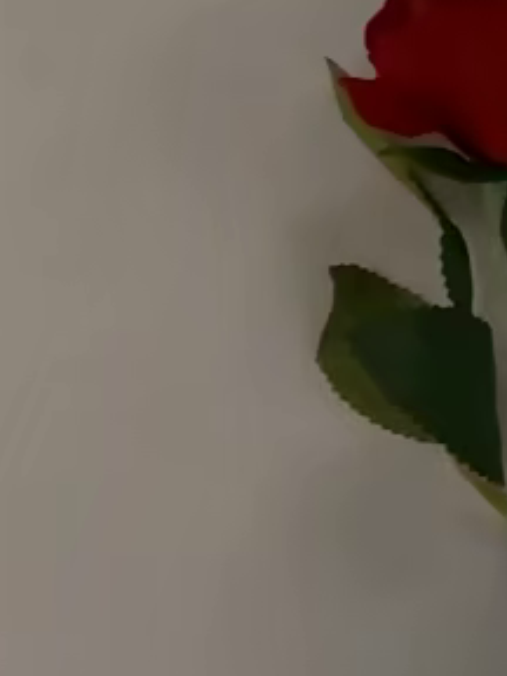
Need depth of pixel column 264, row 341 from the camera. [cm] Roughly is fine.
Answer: 25 centimetres
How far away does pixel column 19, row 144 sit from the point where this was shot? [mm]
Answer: 242 millimetres
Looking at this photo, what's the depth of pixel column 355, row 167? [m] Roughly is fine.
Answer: 0.24 metres
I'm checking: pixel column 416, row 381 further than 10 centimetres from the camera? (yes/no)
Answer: yes
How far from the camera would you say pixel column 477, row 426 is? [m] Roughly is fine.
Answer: 0.21 metres
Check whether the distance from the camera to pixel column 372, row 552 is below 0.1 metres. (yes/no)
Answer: no
